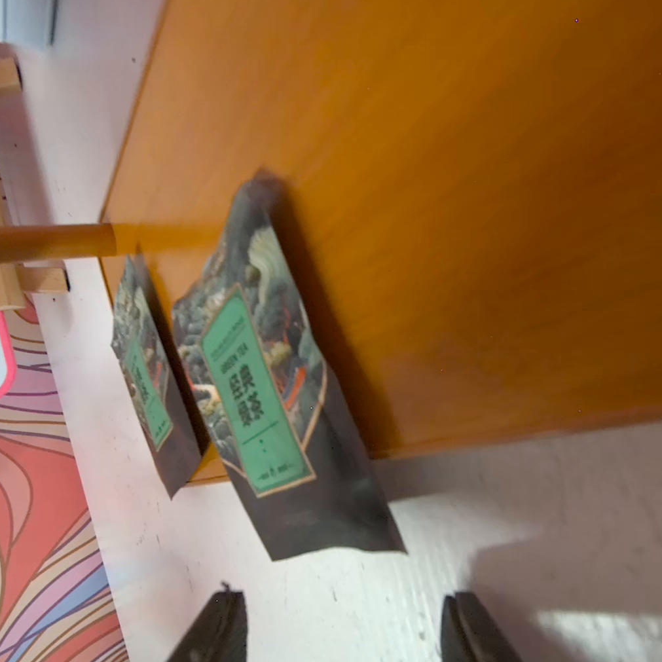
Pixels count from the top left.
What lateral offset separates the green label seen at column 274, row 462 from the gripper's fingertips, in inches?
0.9 inches to the left

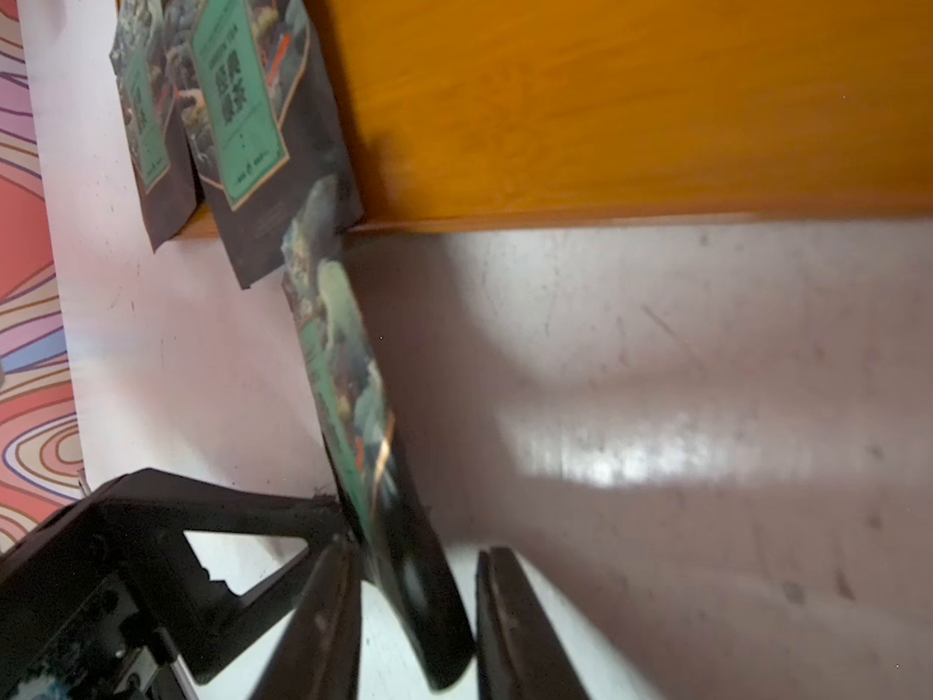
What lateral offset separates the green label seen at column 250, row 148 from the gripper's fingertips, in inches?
1.9 inches to the left

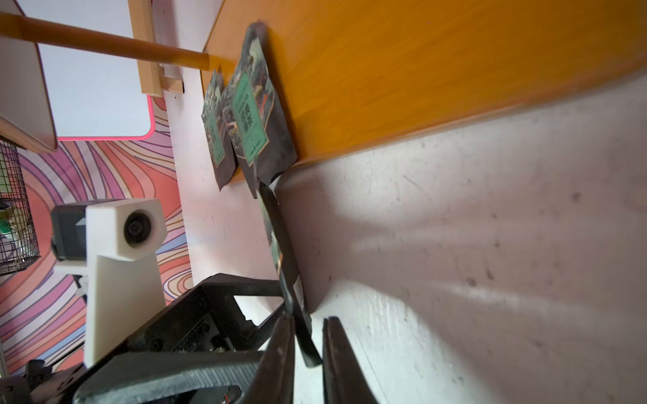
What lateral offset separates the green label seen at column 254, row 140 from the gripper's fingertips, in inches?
1.6 inches to the left

